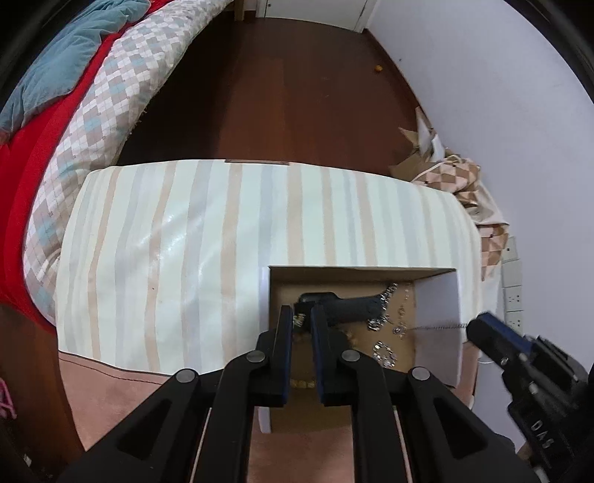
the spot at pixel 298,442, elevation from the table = 0 mm
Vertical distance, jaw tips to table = 75 mm
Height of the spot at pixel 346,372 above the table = 133 mm
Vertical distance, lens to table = 208 mm
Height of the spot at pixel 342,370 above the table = 131 mm
